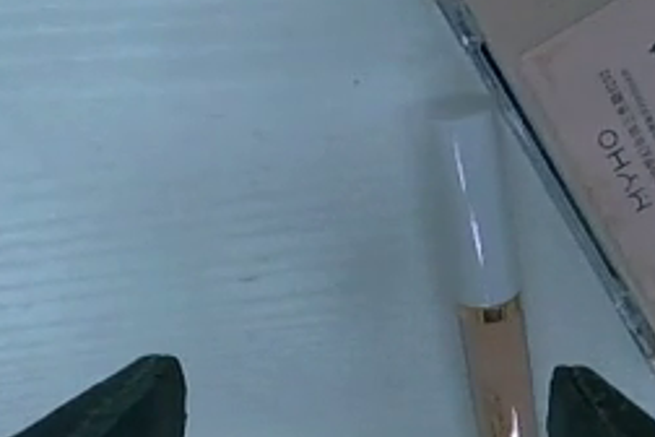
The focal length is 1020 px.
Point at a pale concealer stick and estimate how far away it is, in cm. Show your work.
Pixel: (469, 144)
Endpoints: (460, 329), (524, 321)
Size in pixels = sqrt((524 - 460)^2 + (329 - 321)^2) = 64 px
Actual size: about 1.3 cm
Depth = focal length * actual size / size in pixels = 1020 * 1.3 / 64 = 20.7 cm
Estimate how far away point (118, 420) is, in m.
0.12
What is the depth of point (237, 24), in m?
0.18
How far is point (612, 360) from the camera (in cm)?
22.0
